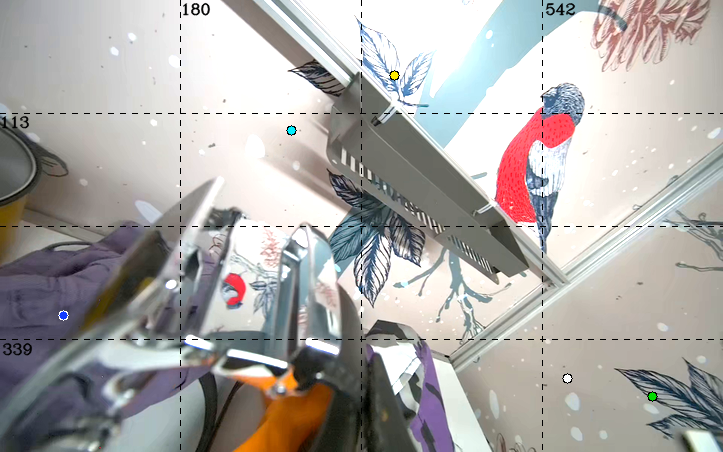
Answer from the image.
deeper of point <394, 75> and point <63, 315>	Point <394, 75>.
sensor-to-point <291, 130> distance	406 millimeters.
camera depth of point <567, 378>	649 millimeters.
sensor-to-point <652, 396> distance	530 millimeters.
